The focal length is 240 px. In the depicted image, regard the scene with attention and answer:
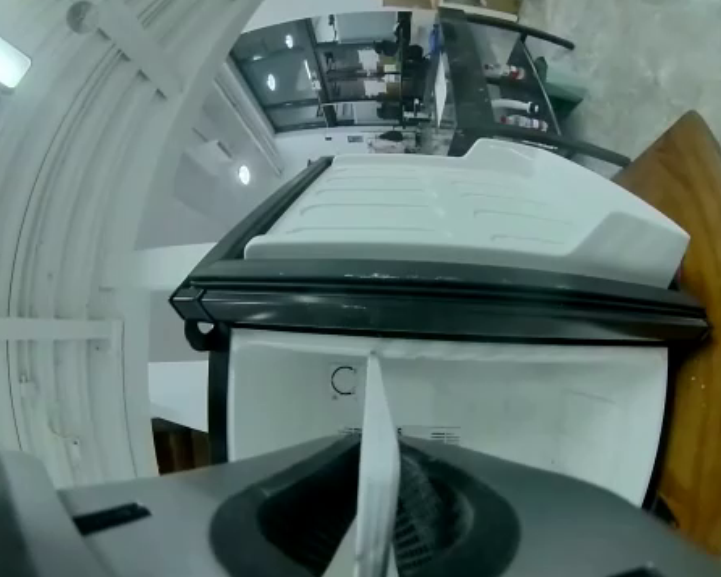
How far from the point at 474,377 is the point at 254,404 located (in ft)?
1.082

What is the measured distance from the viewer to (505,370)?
1.152 ft

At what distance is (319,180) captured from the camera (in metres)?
0.366

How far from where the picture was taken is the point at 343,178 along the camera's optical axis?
0.371 meters

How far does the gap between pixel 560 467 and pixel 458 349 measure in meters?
0.346

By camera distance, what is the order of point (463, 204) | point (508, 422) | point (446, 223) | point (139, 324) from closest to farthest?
point (446, 223) < point (463, 204) < point (508, 422) < point (139, 324)

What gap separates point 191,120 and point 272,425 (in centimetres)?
258.4

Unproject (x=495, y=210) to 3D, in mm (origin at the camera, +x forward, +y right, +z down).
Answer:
(266, 158, -95)

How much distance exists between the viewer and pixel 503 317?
139 millimetres

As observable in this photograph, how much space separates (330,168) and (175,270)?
1264 mm

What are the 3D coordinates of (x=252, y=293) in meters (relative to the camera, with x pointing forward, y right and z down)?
(0.155, -0.071, 0.002)

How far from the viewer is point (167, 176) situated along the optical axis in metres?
1.571

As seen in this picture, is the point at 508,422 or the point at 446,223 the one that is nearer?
the point at 446,223

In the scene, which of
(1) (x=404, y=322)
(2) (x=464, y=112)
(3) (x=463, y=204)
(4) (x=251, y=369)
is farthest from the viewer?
(2) (x=464, y=112)

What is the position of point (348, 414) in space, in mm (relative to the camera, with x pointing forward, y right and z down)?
(370, -21, 207)

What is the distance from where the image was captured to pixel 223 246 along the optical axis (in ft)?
0.618

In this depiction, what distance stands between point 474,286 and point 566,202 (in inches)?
12.09

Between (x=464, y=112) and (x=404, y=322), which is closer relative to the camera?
(x=404, y=322)

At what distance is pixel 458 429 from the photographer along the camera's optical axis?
0.344m

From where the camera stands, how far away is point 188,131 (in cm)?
169.7

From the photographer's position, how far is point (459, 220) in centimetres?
24.3

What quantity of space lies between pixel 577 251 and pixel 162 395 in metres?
2.295

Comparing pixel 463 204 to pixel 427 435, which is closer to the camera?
pixel 463 204
